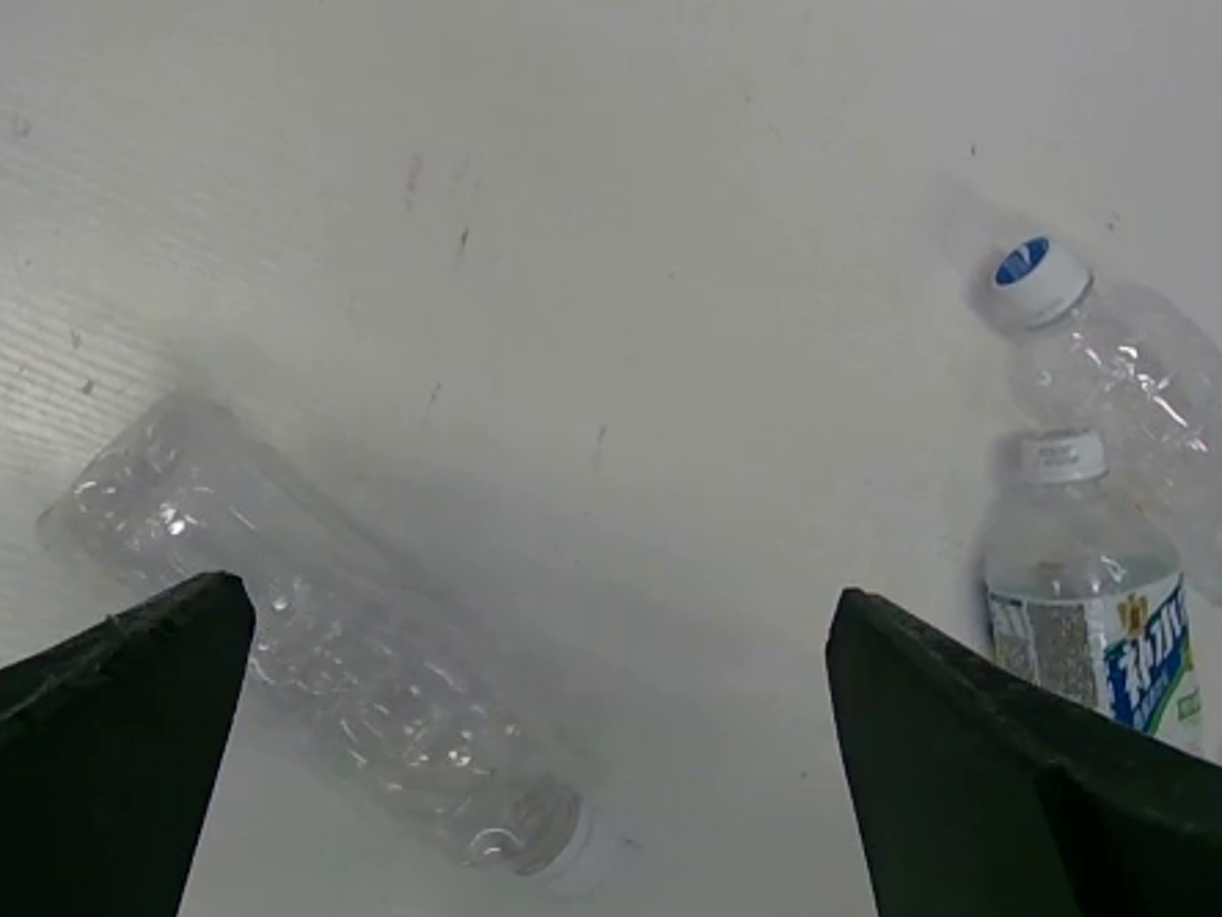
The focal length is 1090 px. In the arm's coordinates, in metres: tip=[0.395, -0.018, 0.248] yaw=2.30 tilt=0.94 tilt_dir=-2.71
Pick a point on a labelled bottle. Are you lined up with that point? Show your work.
Labelled bottle: at (1107, 359)
Where the gripper would land if lowered straight down: (311, 531)
Error right in the image: about 0.343 m
Error up in the image: about 0.073 m
Image right, in the arm's axes = (cos(yaw), sin(yaw)) = (cos(2.30), sin(2.30)) = (-0.666, 0.746)
Image up, in the arm's axes = (-sin(yaw), cos(yaw)) = (-0.746, -0.666)
Move = error right * image right + error up * image up = 0.343 * (-0.666, 0.746) + 0.073 * (-0.746, -0.666) = (-0.283, 0.207) m
New position = tip + move = (0.395, -0.018) + (-0.283, 0.207) = (0.112, 0.189) m
Distance to move = sqrt((-0.283)^2 + 0.207^2) = 0.351 m
Lined up (within 0.02 m)? 0.351 >= 0.02, so no
